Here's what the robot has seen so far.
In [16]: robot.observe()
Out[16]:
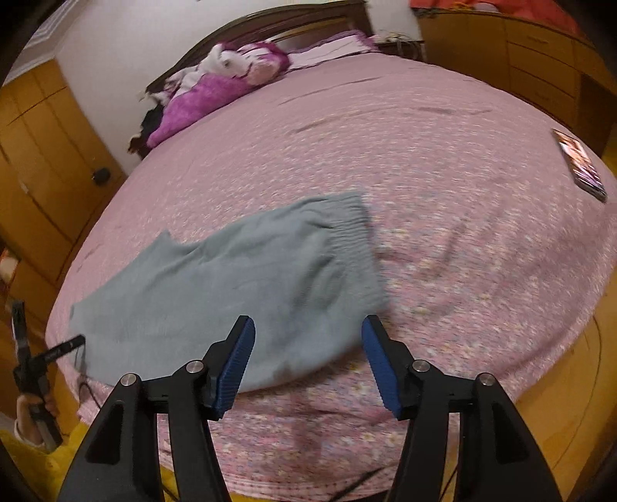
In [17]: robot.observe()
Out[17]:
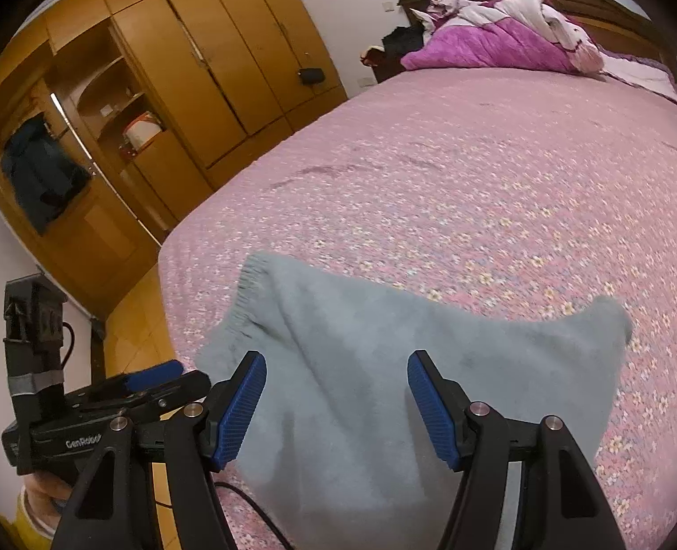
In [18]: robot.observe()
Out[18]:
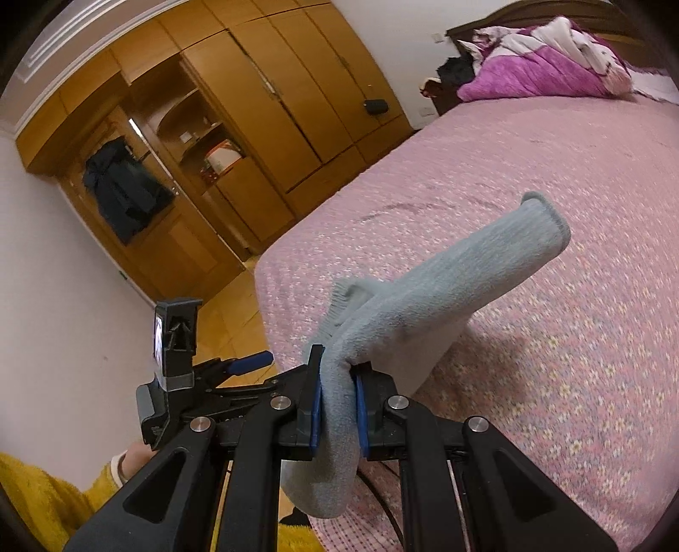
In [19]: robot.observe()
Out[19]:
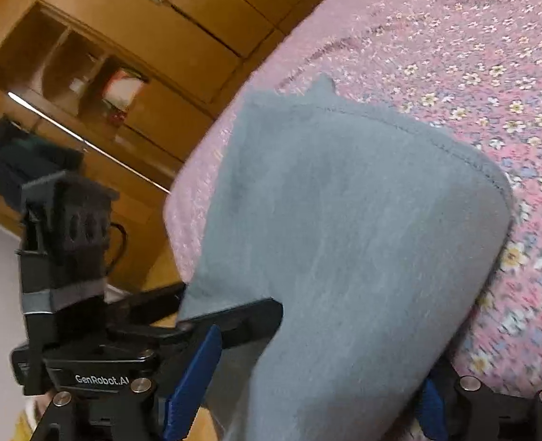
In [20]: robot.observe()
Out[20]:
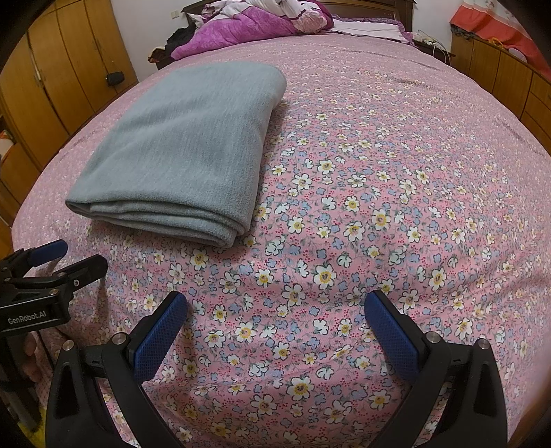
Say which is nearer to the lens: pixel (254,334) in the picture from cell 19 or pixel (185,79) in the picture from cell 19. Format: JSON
{"value": "pixel (254,334) in the picture from cell 19"}
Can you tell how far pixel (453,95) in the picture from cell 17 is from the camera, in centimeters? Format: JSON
{"value_cm": 53.0}
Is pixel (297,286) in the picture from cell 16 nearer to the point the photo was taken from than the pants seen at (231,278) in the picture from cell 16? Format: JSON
{"value": true}
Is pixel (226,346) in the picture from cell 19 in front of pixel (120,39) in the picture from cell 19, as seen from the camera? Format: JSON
{"value": true}
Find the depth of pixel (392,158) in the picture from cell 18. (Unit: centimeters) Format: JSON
{"value_cm": 76.9}
